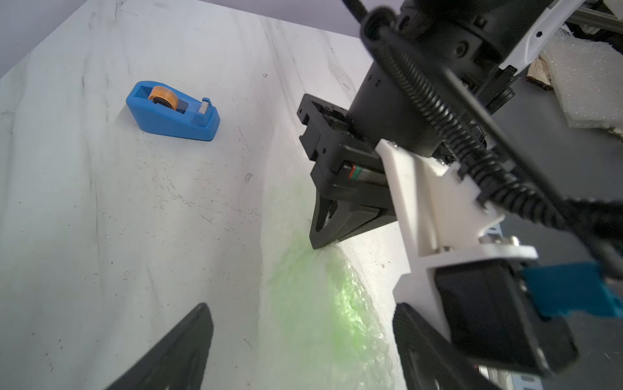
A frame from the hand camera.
Q1. Are my finger tips less than 60 cm off from the blue tape dispenser at [167, 112]?
A1. Yes.

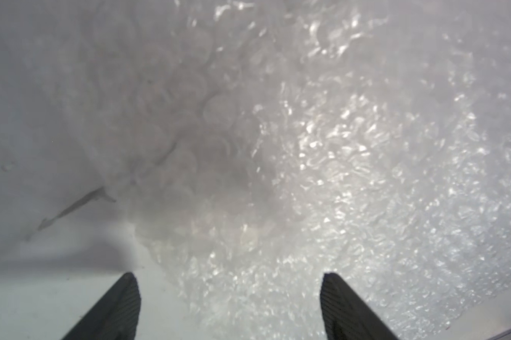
Q2. Are my finger tips less than 3.6 cm off from the bubble wrap at [328, 92]?
A2. No.

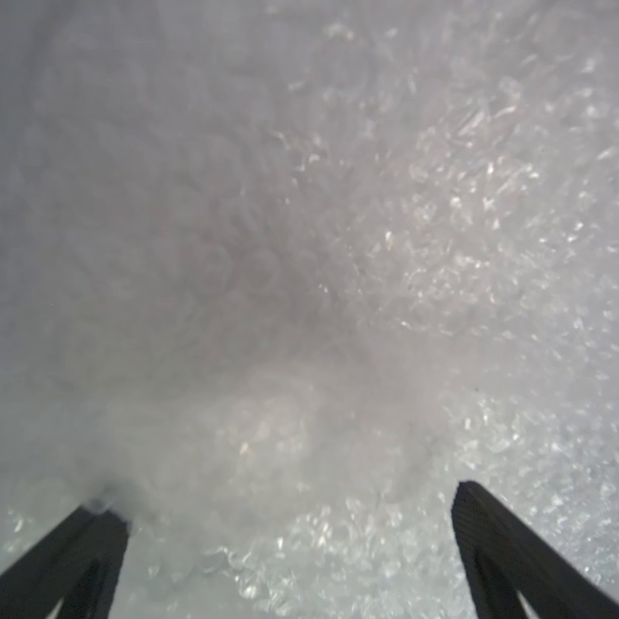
Q3. Are my finger tips less than 13 cm off from the bubble wrap at [358, 254]?
A3. Yes.

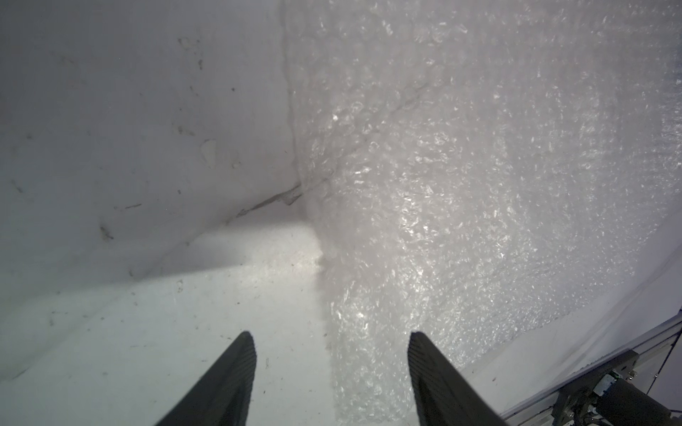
Q4. Are my finger tips less than 7 cm off from the bubble wrap at [486, 120]?
A4. No.

